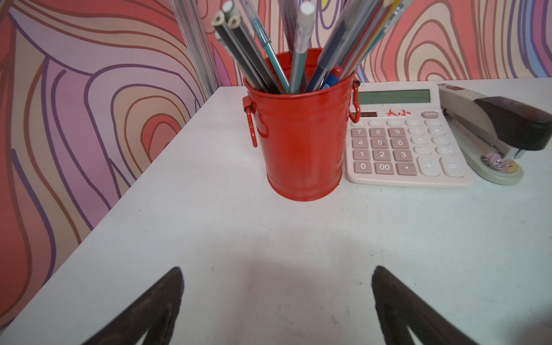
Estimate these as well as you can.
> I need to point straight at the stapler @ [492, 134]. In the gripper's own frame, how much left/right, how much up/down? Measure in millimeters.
The alignment correction needed for the stapler @ [492, 134] in the gripper's own frame is 217 millimeters to the right and 30 millimeters up.
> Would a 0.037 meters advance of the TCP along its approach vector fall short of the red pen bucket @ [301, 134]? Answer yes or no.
yes
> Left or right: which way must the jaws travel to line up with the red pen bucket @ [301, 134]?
To grasp the red pen bucket @ [301, 134], the jaws have to slide right.
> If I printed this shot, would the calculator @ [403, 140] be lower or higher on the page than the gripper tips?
In the shot, the calculator @ [403, 140] appears higher than the gripper tips.
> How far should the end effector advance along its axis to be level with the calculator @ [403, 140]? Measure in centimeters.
Ignoring sideways offset, the calculator @ [403, 140] is ahead of the fingertips along the tool axis by 15.1 centimeters.
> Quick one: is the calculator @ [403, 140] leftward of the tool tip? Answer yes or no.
no
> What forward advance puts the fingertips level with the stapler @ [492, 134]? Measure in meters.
The forward distance from the fingertips along the tool axis to the stapler @ [492, 134] is 0.126 meters.
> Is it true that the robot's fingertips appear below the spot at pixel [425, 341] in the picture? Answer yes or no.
No.
